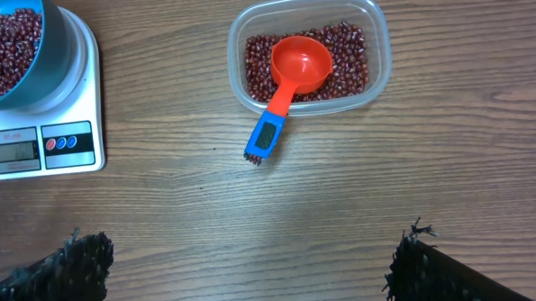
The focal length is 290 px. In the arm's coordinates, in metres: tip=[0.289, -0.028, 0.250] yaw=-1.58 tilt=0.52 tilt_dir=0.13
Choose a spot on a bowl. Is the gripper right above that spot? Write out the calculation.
Bowl: pixel (290, 14)
Going straight down, the gripper lands at: (272, 190)
Error right in the picture ≈ 0.019 m
Error up in the picture ≈ 0.190 m
Picture right, in the arm's axes = (cos(yaw), sin(yaw)) = (cos(-1.58), sin(-1.58)) = (-0.009, -1.000)
Picture up, in the arm's axes = (-sin(yaw), cos(yaw)) = (1.000, -0.009)
Move = error right × picture right + error up × picture up = 0.019 × (-0.009, -1.000) + 0.190 × (1.000, -0.009) = (0.190, -0.021) m
Target = tip + move = (0.289, -0.028) + (0.190, -0.021) = (0.479, -0.049) m
Distance to move = √(0.190² + (-0.021)²) = 0.191 m
Lined up (within 0.02 m)? 0.191 ≥ 0.02, so no
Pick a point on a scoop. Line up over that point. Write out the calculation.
Scoop: pixel (300, 55)
Going straight down, the gripper lands at: (272, 190)
Error right in the picture ≈ 0.032 m
Error up in the picture ≈ 0.155 m
Picture right, in the arm's axes = (cos(yaw), sin(yaw)) = (cos(-1.58), sin(-1.58)) = (-0.009, -1.000)
Picture up, in the arm's axes = (-sin(yaw), cos(yaw)) = (1.000, -0.009)
Move = error right × picture right + error up × picture up = 0.032 × (-0.009, -1.000) + 0.155 × (1.000, -0.009) = (0.155, -0.033) m
Target = tip + move = (0.289, -0.028) + (0.155, -0.033) = (0.444, -0.061) m
Distance to move = √(0.155² + (-0.033)²) = 0.158 m
Lined up already (within 0.02 m)? 0.158 ≥ 0.02, so no
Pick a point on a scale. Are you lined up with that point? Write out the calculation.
Scale: pixel (44, 139)
Going straight down, the gripper lands at: (272, 190)
Error right in the picture ≈ -0.288 m
Error up in the picture ≈ 0.060 m
Picture right, in the arm's axes = (cos(yaw), sin(yaw)) = (cos(-1.58), sin(-1.58)) = (-0.009, -1.000)
Picture up, in the arm's axes = (-sin(yaw), cos(yaw)) = (1.000, -0.009)
Move = error right × picture right + error up × picture up = -0.288 × (-0.009, -1.000) + 0.060 × (1.000, -0.009) = (0.063, 0.287) m
Target = tip + move = (0.289, -0.028) + (0.063, 0.287) = (0.352, 0.259) m
Distance to move = √(0.063² + 0.287²) = 0.294 m
Lined up (within 0.02 m)? 0.294 ≥ 0.02, so no
